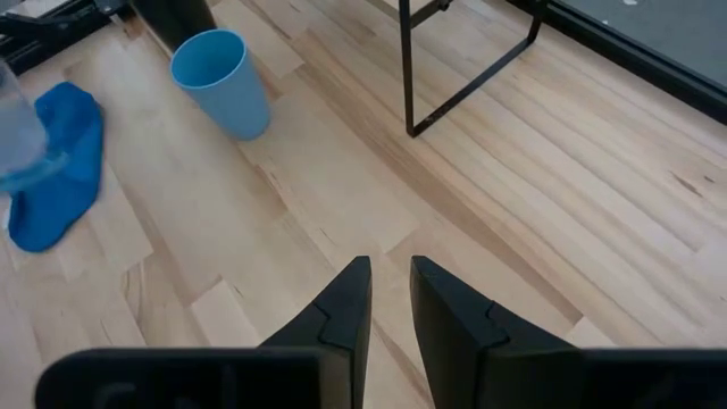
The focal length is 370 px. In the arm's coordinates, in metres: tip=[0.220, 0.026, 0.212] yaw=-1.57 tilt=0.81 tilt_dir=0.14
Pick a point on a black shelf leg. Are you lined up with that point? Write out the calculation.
Black shelf leg: at (406, 68)
Going straight down, the gripper lands at: (415, 344)
Offset right in the image: about 0.007 m (measured in the arm's xy plane; from this camera angle, the point appears left of the landing spot)
Offset up in the image: about 0.222 m
Image right, in the arm's axes = (cos(yaw), sin(yaw)) = (cos(-1.57), sin(-1.57)) = (0.001, -1.000)
Image up, in the arm's axes = (-sin(yaw), cos(yaw)) = (1.000, 0.001)
Move = offset right * image right + offset up * image up = 0.007 * (0.001, -1.000) + 0.222 * (1.000, 0.001) = (0.222, -0.007) m
Goal = tip + move = (0.220, 0.026) + (0.222, -0.007) = (0.442, 0.019) m
Length of the move = sqrt(0.222^2 + (-0.007)^2) = 0.222 m
Lined up (within 0.02 m)? 0.222 >= 0.02, so no
